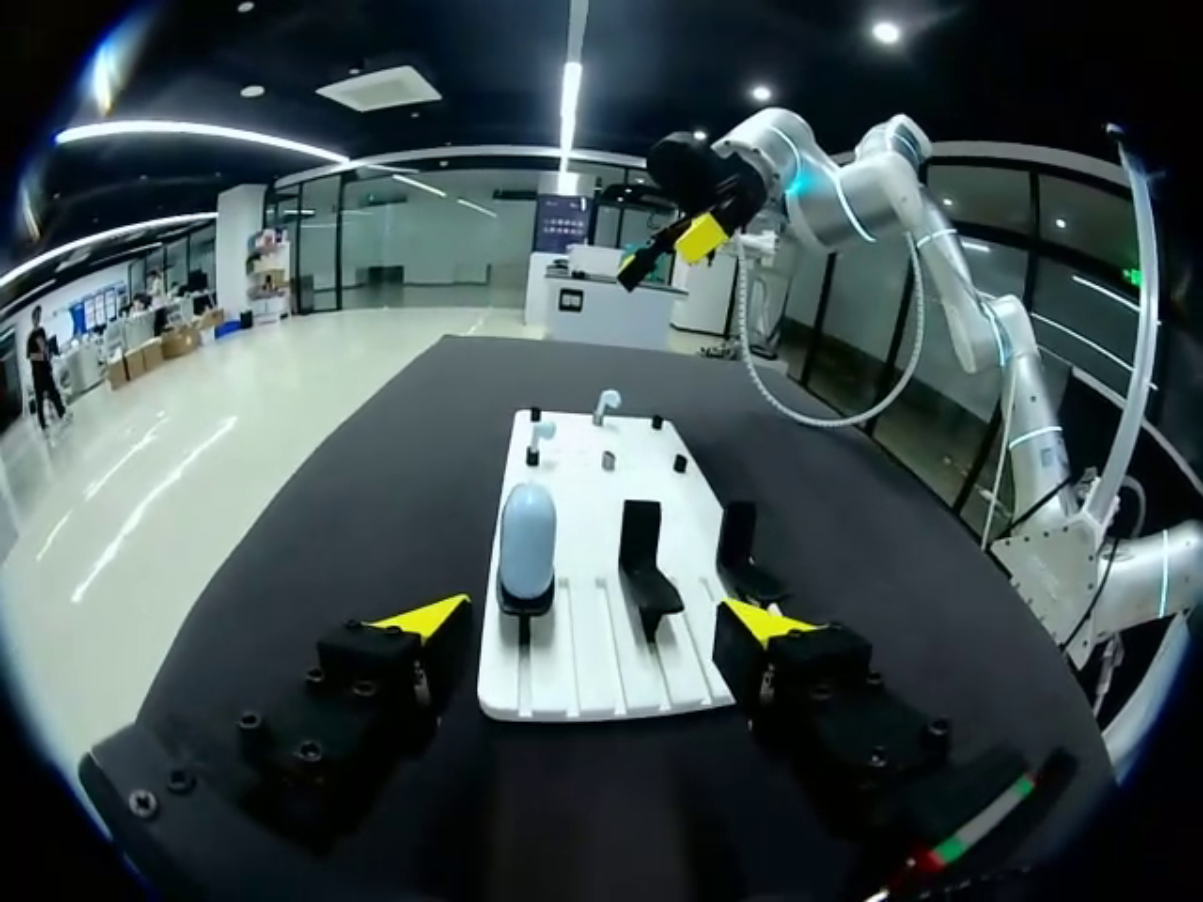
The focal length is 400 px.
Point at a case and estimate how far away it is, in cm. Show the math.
Position in the image: (529, 542)
Edges: (524, 615), (529, 481)
Apparent span = sqrt((529 - 524)^2 + (615 - 481)^2) = 134 px
Actual span ≈ 5.8 cm
Distance = focal length * actual span / apparent span = 400 * 5.8 / 134 = 17.3 cm
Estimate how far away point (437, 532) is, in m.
0.230
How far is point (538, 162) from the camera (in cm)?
390.3
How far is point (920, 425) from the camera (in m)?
2.117
